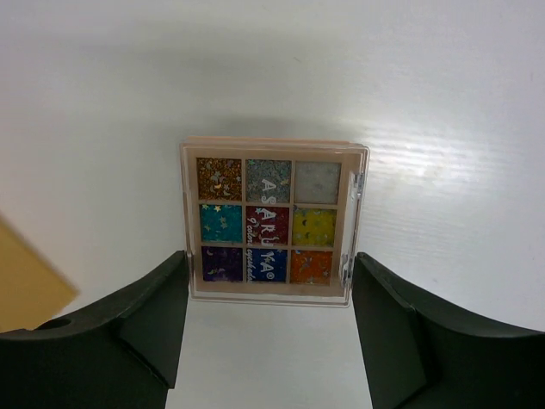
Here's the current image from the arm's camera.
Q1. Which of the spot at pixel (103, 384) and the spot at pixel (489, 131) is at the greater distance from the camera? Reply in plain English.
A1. The more distant is the spot at pixel (489, 131).

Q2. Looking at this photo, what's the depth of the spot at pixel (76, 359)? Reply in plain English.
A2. Roughly 2.4 in from the viewpoint.

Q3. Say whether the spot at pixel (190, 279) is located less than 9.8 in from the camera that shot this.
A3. yes

